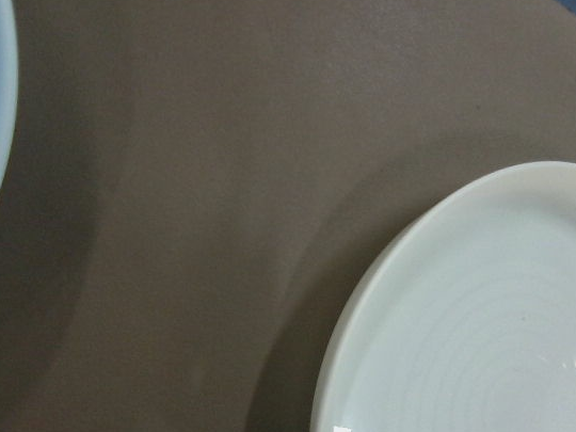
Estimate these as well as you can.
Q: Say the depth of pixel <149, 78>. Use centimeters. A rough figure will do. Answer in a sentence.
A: The distance from the camera to pixel <149, 78> is 17 centimeters.
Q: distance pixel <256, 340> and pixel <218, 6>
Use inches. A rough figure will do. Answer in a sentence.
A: The direct distance between pixel <256, 340> and pixel <218, 6> works out to 5 inches.
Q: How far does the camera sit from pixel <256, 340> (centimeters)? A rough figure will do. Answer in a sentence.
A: Pixel <256, 340> sits 18 centimeters from the camera.
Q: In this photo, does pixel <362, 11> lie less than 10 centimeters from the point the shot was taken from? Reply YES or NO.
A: NO
